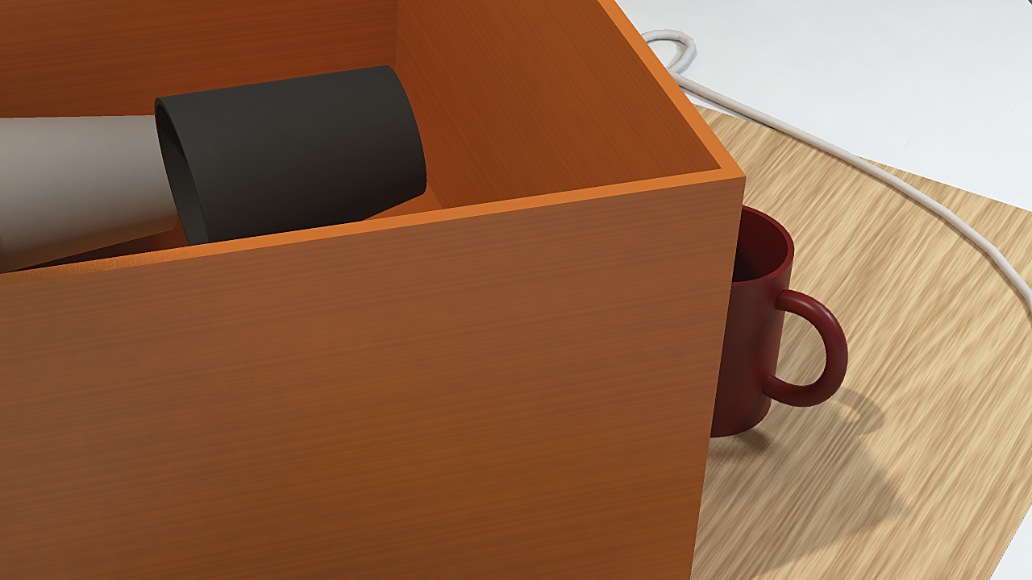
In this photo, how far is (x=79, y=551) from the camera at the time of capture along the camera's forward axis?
98.6cm

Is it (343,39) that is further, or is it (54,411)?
(343,39)

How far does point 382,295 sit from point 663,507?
181mm

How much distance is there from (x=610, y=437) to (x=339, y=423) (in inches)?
4.62

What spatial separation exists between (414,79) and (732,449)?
28.2 centimetres

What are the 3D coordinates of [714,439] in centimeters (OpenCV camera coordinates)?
(9.2, 6.9, 121.3)

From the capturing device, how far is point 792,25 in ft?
5.022

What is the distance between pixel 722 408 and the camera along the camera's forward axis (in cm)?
120.4

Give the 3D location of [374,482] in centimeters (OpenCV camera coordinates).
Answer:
(-5.5, 7.4, 101.6)

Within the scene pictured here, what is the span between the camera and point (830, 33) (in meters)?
1.526

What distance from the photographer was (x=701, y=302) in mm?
1020

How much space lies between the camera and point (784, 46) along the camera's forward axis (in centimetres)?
151.0

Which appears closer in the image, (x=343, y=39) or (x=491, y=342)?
(x=491, y=342)

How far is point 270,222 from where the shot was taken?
3.720ft

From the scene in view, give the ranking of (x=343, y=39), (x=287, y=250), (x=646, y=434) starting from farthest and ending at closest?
(x=343, y=39) > (x=646, y=434) > (x=287, y=250)

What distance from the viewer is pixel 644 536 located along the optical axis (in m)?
1.085

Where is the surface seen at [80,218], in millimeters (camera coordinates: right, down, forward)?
(-206, -34, 1243)

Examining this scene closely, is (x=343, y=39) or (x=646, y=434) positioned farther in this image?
(x=343, y=39)

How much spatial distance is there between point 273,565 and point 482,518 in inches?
3.38

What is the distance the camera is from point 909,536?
3.825 ft

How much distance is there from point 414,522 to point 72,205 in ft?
0.965

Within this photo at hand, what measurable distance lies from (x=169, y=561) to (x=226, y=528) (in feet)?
0.083

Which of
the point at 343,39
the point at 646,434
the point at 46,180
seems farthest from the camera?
the point at 343,39
